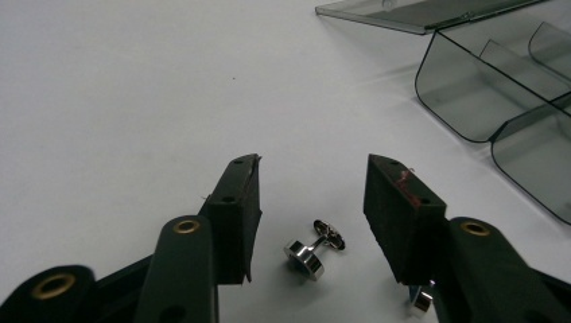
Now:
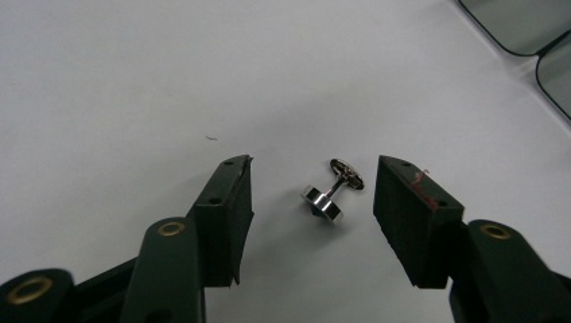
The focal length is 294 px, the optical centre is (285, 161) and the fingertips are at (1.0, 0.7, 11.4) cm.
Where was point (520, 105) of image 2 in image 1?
[484, 182]
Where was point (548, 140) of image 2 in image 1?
[516, 213]
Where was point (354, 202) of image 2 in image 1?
[336, 263]
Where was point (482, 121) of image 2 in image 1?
[453, 194]
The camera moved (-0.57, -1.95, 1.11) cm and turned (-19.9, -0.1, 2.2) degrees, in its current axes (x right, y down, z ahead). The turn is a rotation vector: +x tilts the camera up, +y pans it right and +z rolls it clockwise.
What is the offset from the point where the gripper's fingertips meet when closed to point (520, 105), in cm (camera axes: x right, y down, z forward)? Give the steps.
Match in image 1: (484, 182)
Lens distortion: small
With the camera's turn undone = (484, 182) rotated by (19.9, 0.1, -2.2) degrees = (492, 69)
Disparity in y = 69 − 105 = -36 px
Pixels from centre = 69 − 161 = -92 px
Depth = (focal length × move down − pixels from centre × move ahead) ÷ disparity = (294 × (-1.95) − (-92) × 1.11) ÷ (-36) = (-573.3 − (-102.12)) ÷ (-36) = -471.18 ÷ (-36) = 13.1 cm
Right of the camera = (x − centre x) × depth ÷ focal length = (520 − 285) × 13.1 ÷ 294 = 10.5 cm
Down from the camera = (y − centre y) × depth ÷ focal length = (105 − 161) × 13.1 ÷ 294 = -2.5 cm
Offset = (right, down, depth) − fingertips = (10.5, -2.5, 13.1) − (1.0, 0.7, 11.4) = (9.5, -3.2, 1.7) cm
Between the fingers? no
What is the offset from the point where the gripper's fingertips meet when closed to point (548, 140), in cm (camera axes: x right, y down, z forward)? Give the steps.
Match in image 1: (516, 213)
Lens distortion: small
With the camera's turn undone = (516, 213) rotated by (19.9, 0.1, -2.2) degrees = (518, 101)
Disparity in y = 101 − 140 = -39 px
Pixels from centre = 101 − 161 = -60 px
Depth = (focal length × move down − pixels from centre × move ahead) ÷ disparity = (294 × (-1.95) − (-60) × 1.11) ÷ (-39) = (-573.3 − (-66.6)) ÷ (-39) = -506.7 ÷ (-39) = 13.0 cm
Right of the camera ≈ 11.8 cm
Down from the camera ≈ -1.0 cm
Offset = (right, down, depth) − fingertips = (11.8, -1.0, 13.0) − (1.0, 0.7, 11.4) = (10.8, -1.7, 1.6) cm
Between the fingers? no
